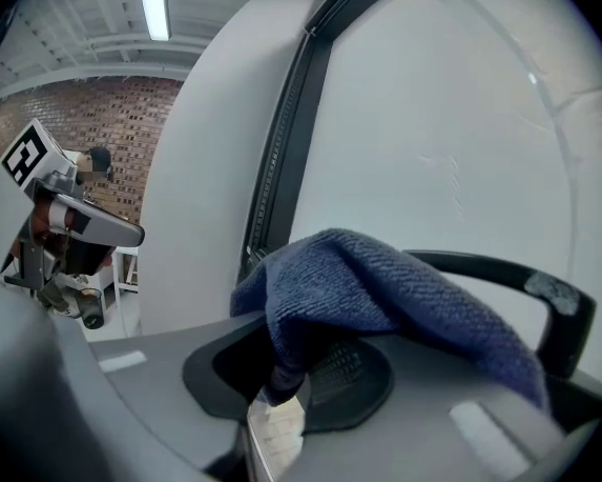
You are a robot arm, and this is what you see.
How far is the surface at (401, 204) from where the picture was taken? It's 0.150 metres away.
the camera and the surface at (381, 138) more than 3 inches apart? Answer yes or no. yes
